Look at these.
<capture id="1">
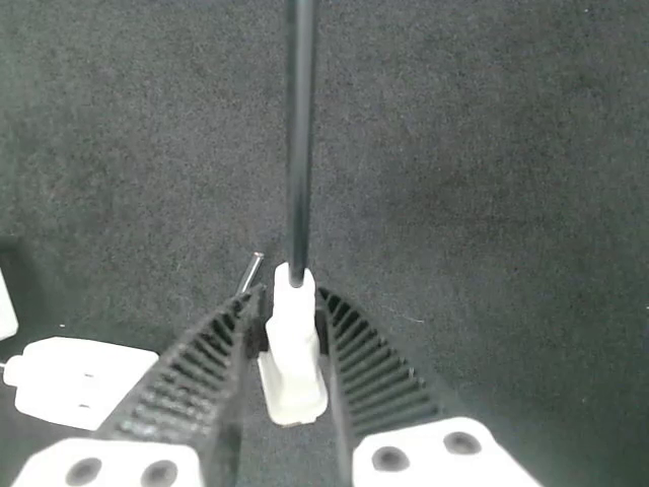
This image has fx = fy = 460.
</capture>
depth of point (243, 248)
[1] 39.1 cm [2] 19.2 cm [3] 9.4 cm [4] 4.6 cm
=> 2
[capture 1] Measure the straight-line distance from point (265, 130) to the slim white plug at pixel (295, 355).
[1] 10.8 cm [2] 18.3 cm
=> 1
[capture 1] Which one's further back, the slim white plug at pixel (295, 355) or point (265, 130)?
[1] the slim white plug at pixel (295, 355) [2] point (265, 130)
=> 2
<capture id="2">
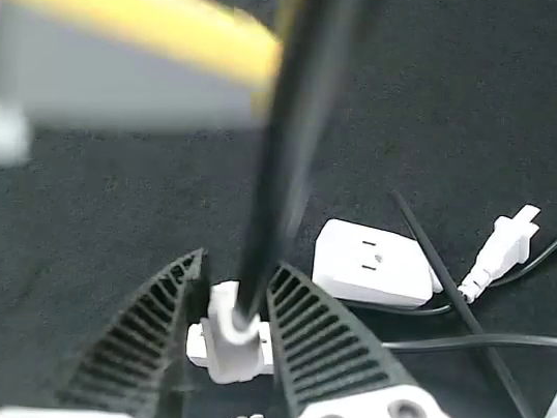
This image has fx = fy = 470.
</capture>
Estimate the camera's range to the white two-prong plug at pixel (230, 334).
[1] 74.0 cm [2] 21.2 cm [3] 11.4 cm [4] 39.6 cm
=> 3
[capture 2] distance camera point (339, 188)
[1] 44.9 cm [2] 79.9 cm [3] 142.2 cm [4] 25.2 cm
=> 4
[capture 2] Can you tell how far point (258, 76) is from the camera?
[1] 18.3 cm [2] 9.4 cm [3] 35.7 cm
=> 2
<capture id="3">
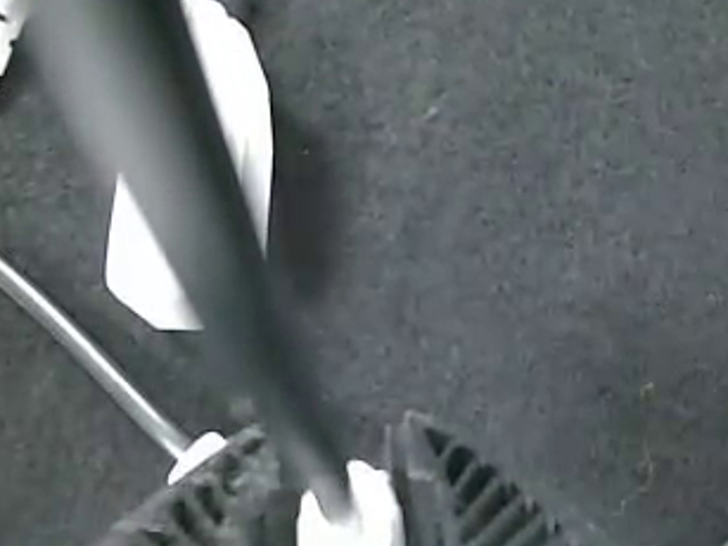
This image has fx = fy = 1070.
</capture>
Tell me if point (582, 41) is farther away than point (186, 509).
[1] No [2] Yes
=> 2
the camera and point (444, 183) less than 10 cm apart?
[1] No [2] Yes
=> 1
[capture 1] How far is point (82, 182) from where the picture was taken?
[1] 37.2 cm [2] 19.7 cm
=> 2
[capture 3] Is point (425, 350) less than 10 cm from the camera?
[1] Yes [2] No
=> 2
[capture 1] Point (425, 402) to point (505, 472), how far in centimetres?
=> 1.8 cm
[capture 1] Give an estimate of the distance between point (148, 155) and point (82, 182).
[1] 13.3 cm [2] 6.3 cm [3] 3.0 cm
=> 3
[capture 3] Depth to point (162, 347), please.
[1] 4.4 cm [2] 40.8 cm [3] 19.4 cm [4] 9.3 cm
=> 3
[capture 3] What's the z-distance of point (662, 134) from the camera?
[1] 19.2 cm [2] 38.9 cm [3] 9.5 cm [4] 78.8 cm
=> 1
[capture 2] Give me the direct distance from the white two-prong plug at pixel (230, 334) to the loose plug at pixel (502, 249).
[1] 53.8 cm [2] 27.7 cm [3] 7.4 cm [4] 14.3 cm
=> 4
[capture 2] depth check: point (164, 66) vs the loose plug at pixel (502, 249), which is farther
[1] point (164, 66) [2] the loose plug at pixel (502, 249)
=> 2
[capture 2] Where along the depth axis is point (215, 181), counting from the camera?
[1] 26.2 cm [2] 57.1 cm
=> 1
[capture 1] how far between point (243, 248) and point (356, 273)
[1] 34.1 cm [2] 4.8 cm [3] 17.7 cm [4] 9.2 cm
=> 2
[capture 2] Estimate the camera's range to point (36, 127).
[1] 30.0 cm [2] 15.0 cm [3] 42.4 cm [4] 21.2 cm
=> 1
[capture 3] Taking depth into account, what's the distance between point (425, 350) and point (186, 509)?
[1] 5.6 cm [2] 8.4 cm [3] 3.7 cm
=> 2
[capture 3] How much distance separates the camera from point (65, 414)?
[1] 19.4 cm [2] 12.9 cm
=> 1
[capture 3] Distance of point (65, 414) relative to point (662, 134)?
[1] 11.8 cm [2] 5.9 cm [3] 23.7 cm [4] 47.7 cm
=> 1
